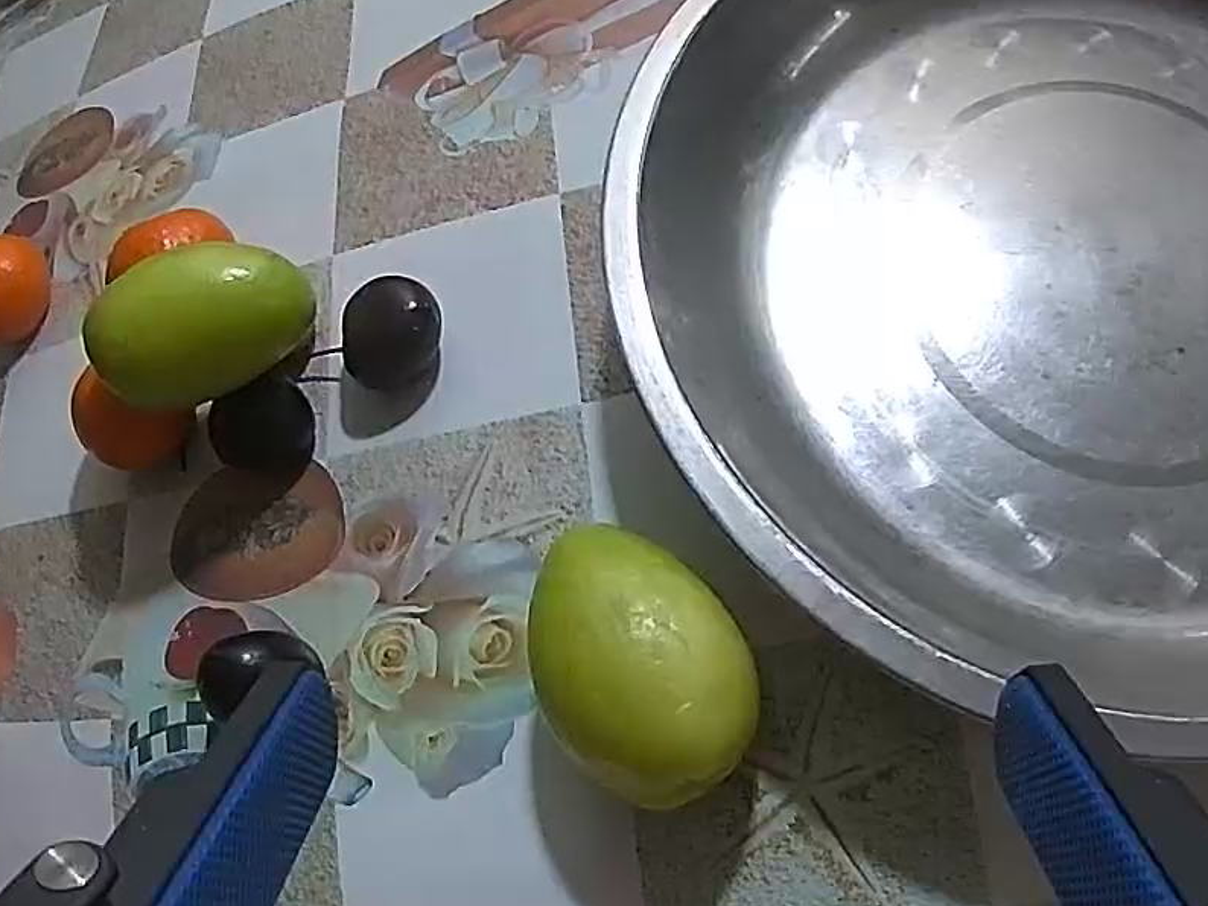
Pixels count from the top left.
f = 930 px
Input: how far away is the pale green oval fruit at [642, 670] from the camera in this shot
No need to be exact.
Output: The camera sees the pale green oval fruit at [642, 670] at a depth of 15 cm.
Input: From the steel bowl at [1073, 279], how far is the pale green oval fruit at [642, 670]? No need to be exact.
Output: The steel bowl at [1073, 279] and the pale green oval fruit at [642, 670] are 13 cm apart.
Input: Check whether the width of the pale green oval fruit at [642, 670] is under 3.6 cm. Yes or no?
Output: No
